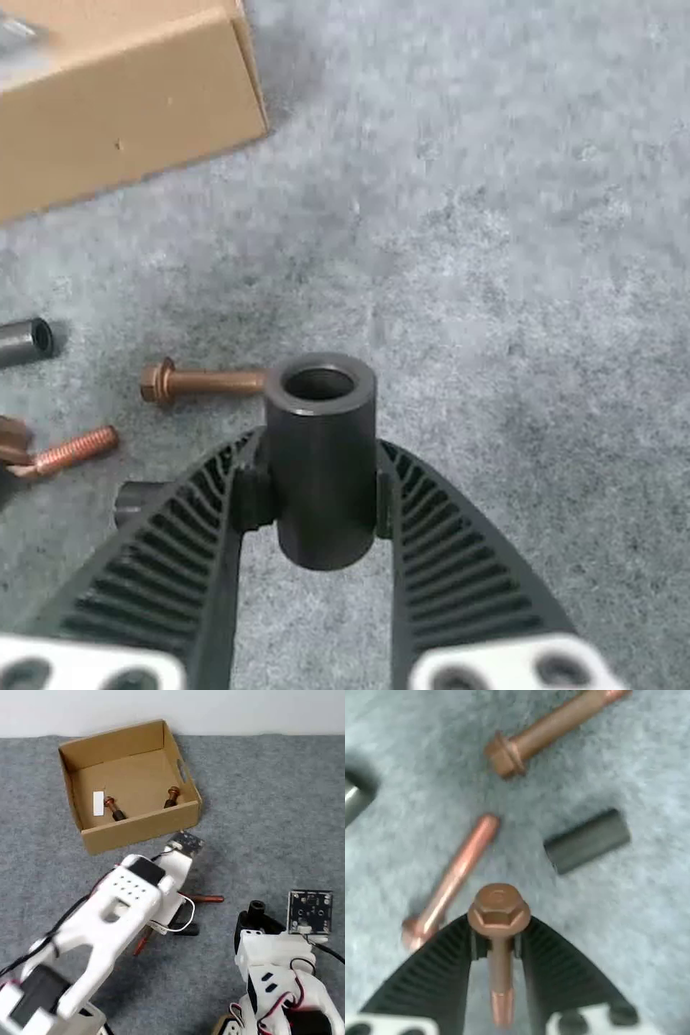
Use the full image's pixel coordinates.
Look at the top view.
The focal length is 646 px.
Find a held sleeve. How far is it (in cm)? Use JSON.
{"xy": [320, 433], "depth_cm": 10.8}
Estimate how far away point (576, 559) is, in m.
0.220
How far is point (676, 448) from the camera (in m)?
0.232
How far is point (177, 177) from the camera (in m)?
0.317
